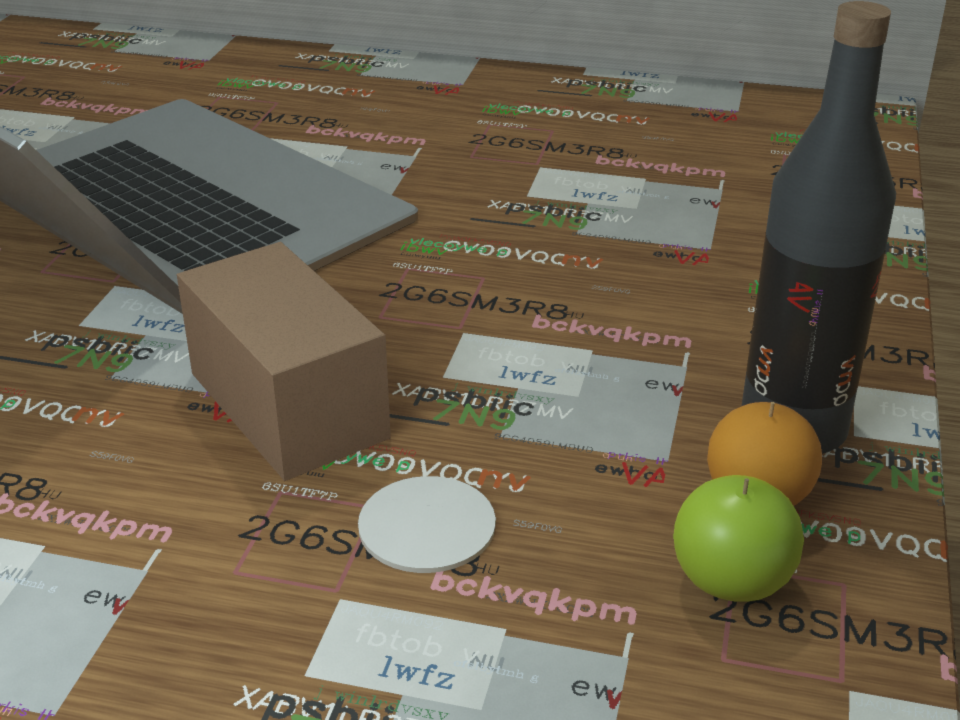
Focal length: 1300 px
The true width of the coaster at pixel (426,524) is 3.4 inches.
Of the laptop at pixel (190,196) and the box at pixel (286,358), the camera is farther from the laptop.
Measured point to point, the bottle at pixel (826,242) and the coaster at pixel (426,524) are 12.1 inches apart.
